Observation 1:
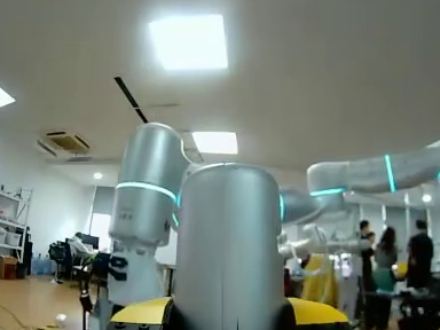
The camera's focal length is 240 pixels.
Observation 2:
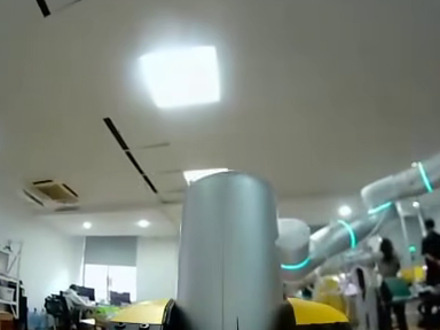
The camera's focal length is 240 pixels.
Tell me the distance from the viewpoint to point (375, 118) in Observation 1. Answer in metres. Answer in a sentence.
The z-distance from the camera to point (375, 118) in Observation 1 is 2.48 meters.
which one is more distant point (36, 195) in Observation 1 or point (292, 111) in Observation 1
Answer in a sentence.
Between point (36, 195) in Observation 1 and point (292, 111) in Observation 1, the one lying at greater depth is point (36, 195) in Observation 1.
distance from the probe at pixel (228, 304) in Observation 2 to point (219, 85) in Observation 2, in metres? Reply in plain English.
Straight-line distance, the probe at pixel (228, 304) in Observation 2 to point (219, 85) in Observation 2: 2.04 meters.
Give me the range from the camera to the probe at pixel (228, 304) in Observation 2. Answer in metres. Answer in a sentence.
The camera sees the probe at pixel (228, 304) in Observation 2 at a depth of 0.08 meters.
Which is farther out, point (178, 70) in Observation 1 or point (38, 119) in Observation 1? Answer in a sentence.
Checking point (178, 70) in Observation 1 against point (38, 119) in Observation 1, the farther from the camera turns out to be point (38, 119) in Observation 1.
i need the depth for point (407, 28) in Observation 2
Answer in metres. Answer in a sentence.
The distance between the lens and point (407, 28) in Observation 2 is 1.36 meters.
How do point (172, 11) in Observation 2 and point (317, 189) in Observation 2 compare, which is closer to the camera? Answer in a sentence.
Depth-wise, of point (172, 11) in Observation 2 and point (317, 189) in Observation 2, the nearer is point (172, 11) in Observation 2.
